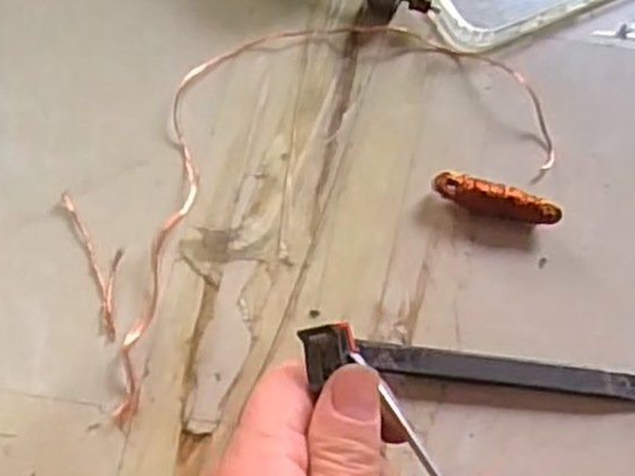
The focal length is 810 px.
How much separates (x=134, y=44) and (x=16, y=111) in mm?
62

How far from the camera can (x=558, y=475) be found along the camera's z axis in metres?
0.313

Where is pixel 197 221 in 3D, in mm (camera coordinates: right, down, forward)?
(-51, -7, 340)

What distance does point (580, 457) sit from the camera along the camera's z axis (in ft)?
1.030

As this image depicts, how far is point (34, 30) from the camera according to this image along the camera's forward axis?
378 mm

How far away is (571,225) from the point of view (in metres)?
0.349

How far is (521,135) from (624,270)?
7.3 cm

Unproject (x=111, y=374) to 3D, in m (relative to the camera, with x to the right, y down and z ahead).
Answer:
(-0.081, 0.054, 0.315)

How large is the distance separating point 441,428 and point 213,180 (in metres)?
0.140

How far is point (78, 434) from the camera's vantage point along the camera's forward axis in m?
0.307

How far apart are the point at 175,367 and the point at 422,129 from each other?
149 mm

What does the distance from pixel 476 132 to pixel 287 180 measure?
8.7 cm

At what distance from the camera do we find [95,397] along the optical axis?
31.2 cm

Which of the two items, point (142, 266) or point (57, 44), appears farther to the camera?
point (57, 44)

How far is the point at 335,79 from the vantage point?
0.371m

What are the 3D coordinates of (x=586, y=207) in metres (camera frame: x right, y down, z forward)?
(0.115, -0.013, 0.353)

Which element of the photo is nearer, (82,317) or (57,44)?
(82,317)

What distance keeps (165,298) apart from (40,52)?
13.7 centimetres

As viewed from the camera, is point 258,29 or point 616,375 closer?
point 616,375

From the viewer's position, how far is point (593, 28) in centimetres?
39.1

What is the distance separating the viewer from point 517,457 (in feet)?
1.031
